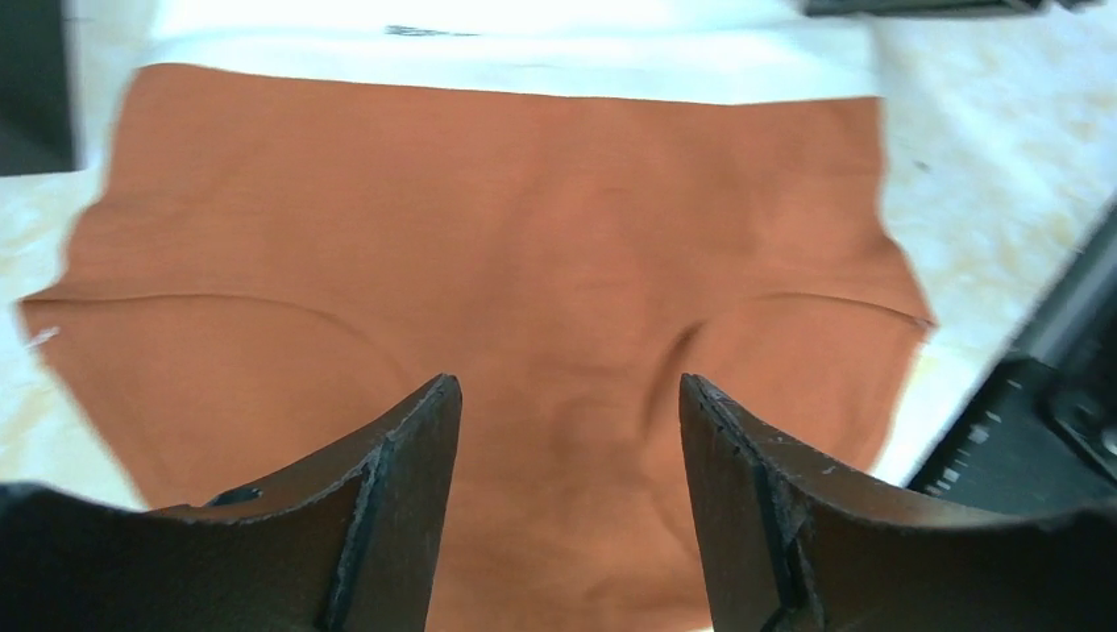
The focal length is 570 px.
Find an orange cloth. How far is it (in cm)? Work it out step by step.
Pixel: (347, 237)
Opposite edges: (55, 336), (903, 377)
Apparent span = sqrt((903 - 55)^2 + (377 - 336)^2) = 849 px
Real span ≈ 33.1 cm
Distance = focal length * real span / apparent span = 570 * 33.1 / 849 = 22.2 cm
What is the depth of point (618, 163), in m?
0.245
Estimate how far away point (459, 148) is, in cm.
23.3
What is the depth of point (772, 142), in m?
0.261
